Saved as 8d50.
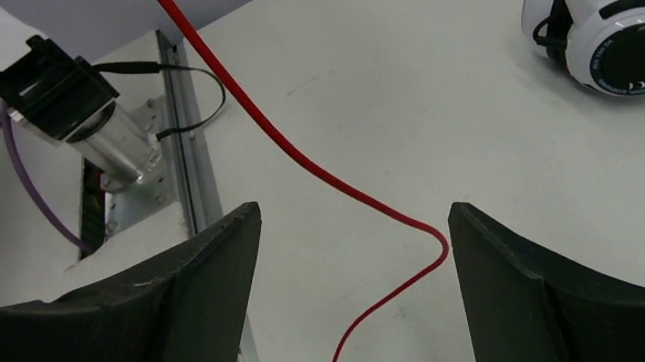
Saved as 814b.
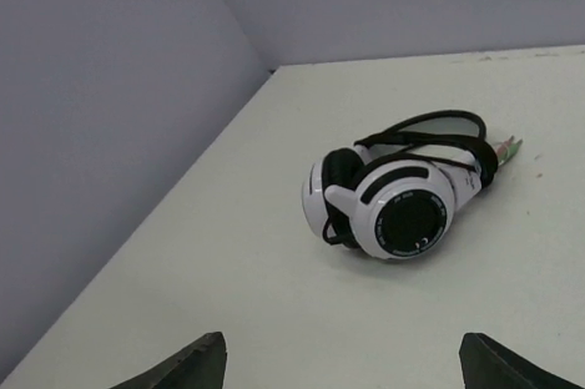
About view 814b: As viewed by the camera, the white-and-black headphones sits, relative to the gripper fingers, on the right.
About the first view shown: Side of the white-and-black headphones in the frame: right.
